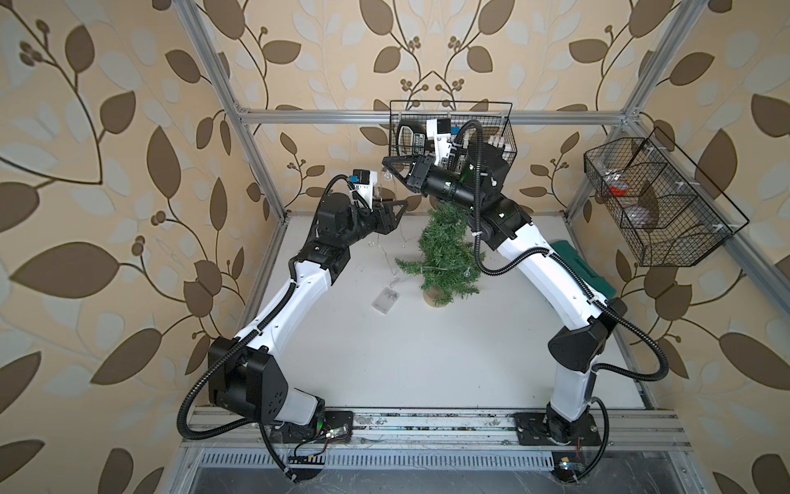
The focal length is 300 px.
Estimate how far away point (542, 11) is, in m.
0.748
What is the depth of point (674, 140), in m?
0.779
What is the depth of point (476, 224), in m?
0.521
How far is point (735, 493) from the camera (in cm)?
63.4
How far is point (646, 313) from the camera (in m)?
0.881
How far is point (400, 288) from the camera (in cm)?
102.1
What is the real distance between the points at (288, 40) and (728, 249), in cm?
113.6
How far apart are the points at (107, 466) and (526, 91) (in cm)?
128.8
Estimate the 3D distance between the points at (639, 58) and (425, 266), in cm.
81.6
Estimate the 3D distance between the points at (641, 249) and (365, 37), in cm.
83.3
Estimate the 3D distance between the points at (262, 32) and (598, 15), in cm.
85.4
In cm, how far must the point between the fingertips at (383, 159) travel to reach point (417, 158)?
7.4
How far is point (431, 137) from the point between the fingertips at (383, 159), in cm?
10.3
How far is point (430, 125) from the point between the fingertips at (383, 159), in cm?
11.0
